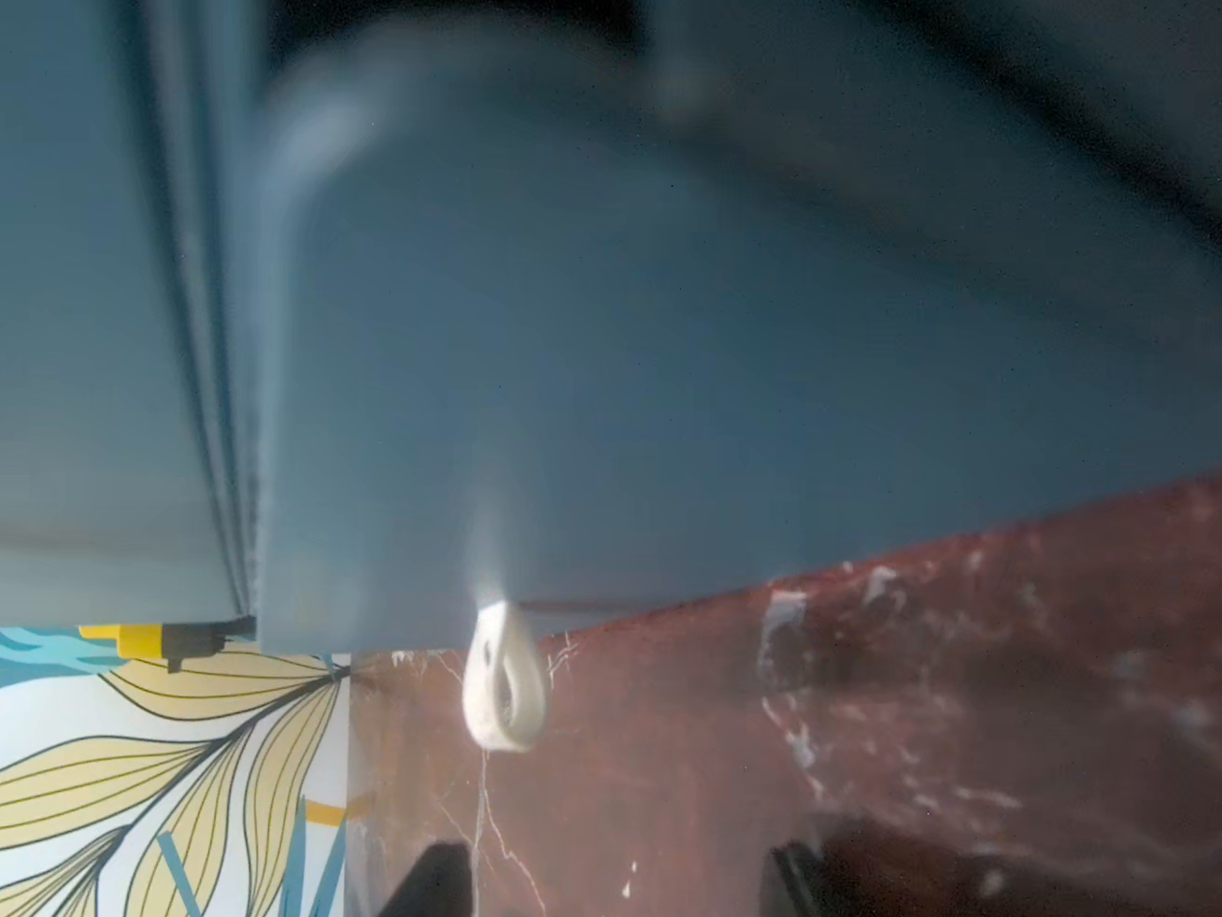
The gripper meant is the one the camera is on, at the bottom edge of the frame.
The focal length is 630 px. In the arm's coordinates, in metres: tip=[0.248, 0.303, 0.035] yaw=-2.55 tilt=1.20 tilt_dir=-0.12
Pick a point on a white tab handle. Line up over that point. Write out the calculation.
White tab handle: pixel (503, 687)
Spot straight below the gripper: (749, 850)
Error right in the image ≈ -0.005 m
Error up in the image ≈ 0.025 m
Image right, in the arm's axes = (cos(yaw), sin(yaw)) = (cos(-2.55), sin(-2.55)) = (-0.830, -0.558)
Image up, in the arm's axes = (-sin(yaw), cos(yaw)) = (0.558, -0.830)
Move = error right * image right + error up * image up = -0.005 * (-0.830, -0.558) + 0.025 * (0.558, -0.830) = (0.018, -0.018) m
Target = tip + move = (0.248, 0.303) + (0.018, -0.018) = (0.266, 0.285) m
Length of the move = sqrt(0.018^2 + (-0.018)^2) = 0.025 m
Lined up to begin with (within 0.02 m)? 0.025 >= 0.02, so no
